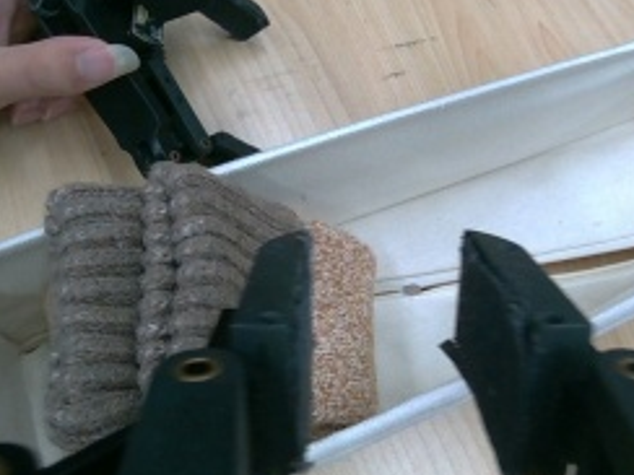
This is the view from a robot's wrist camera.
### Does the spot at [162, 3] fall at a range of less than 300 millimetres from the camera? (yes/no)
Yes.

### How far is the spot at [128, 45] from where the picture was taken? Roughly is fine.
About 248 millimetres.

### What's the z-distance of the spot at [596, 151] from the camera? Roughly is fine.
About 335 millimetres.

